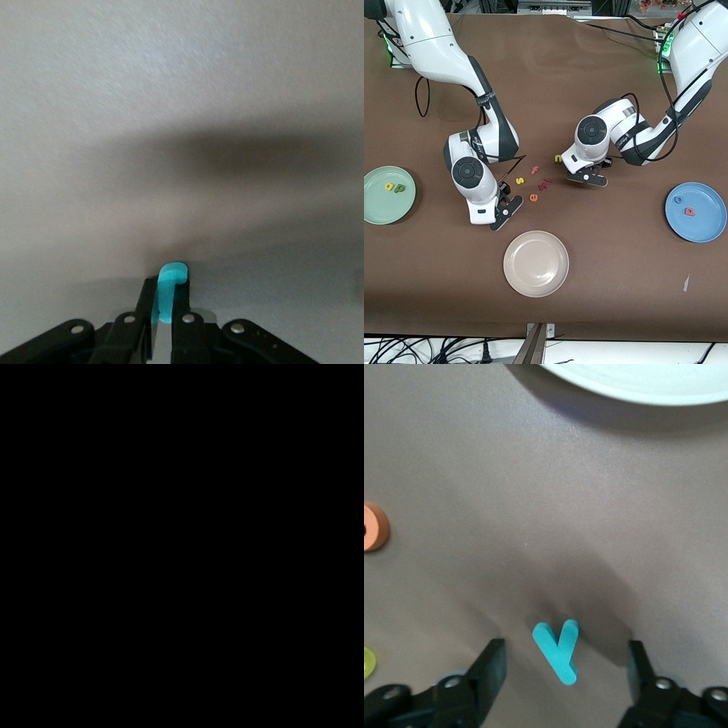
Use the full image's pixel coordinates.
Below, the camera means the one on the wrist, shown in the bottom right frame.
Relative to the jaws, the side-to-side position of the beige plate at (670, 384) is 0.04 m right.
